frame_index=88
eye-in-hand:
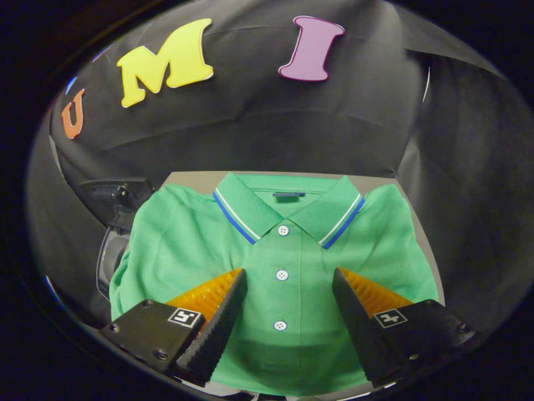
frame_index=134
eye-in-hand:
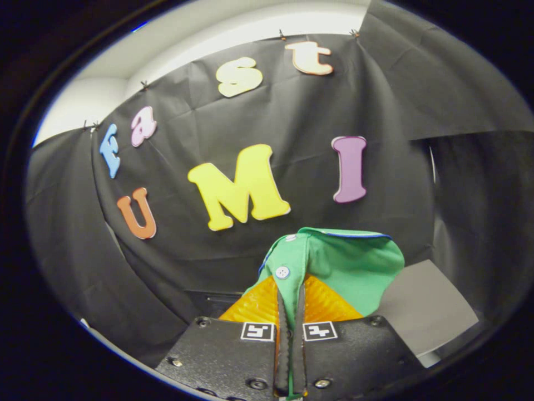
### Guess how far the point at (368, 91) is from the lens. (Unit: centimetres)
47.8 cm

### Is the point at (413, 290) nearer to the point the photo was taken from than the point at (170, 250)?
yes

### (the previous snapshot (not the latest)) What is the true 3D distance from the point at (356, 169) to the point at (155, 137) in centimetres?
71.9 cm

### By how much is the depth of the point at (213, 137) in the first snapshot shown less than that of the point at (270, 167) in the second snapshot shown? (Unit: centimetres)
9.4 cm

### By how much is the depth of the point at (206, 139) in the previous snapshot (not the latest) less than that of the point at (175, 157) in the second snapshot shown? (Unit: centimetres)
14.4 cm

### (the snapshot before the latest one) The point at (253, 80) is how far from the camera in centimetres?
38.2 cm

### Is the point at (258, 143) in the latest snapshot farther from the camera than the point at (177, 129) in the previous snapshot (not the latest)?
yes

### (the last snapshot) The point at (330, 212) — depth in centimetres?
65.1 cm

